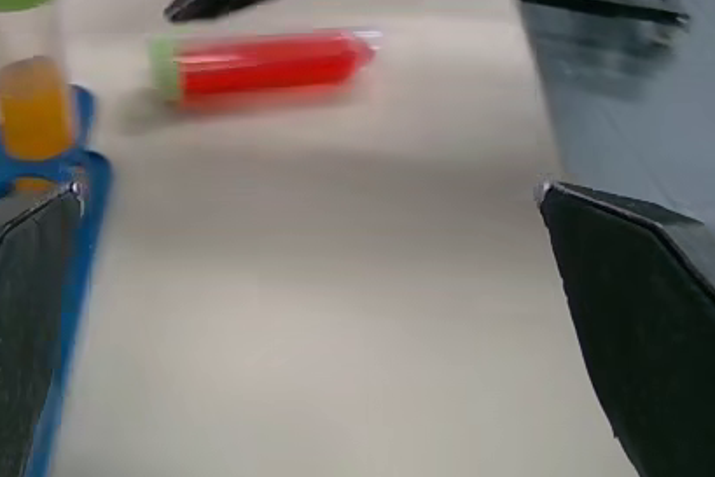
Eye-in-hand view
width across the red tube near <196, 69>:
1.1 in
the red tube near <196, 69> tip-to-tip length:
4.2 in
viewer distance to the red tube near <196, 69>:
13.1 in
